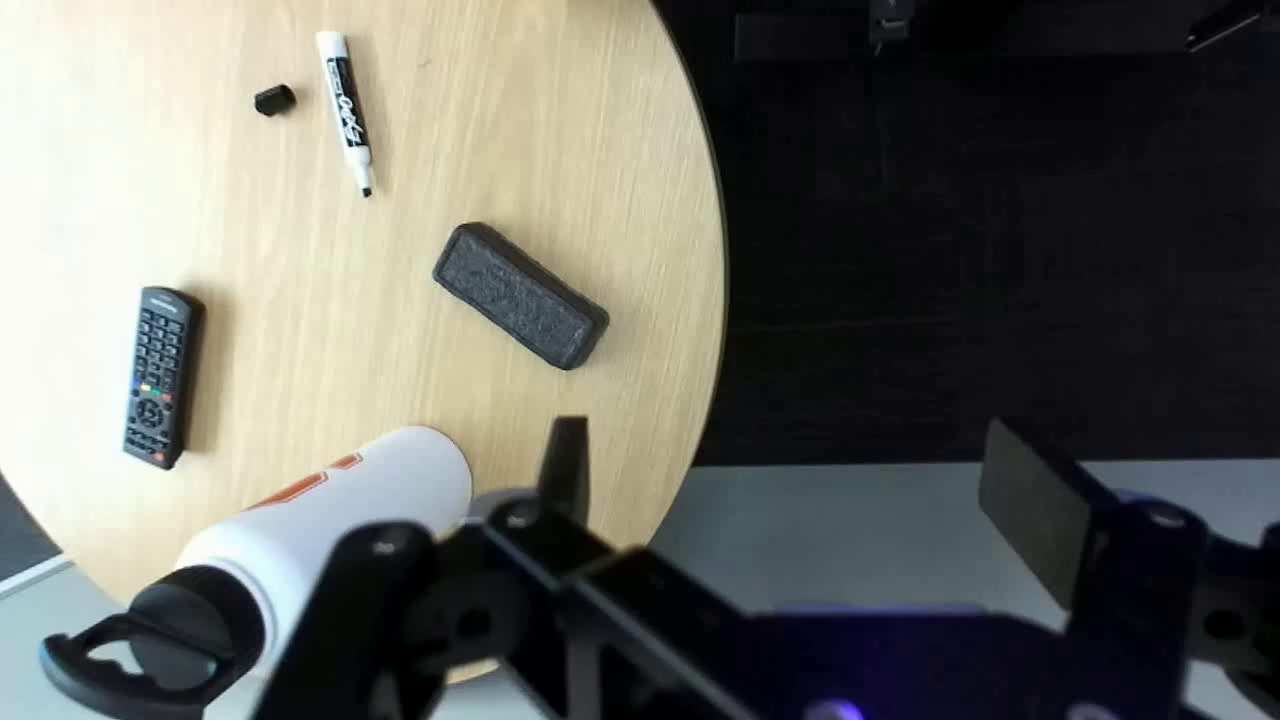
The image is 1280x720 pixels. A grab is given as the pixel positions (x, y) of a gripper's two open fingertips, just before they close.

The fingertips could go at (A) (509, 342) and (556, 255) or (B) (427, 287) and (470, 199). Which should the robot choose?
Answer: A

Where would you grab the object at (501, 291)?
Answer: [[493, 329], [547, 249]]

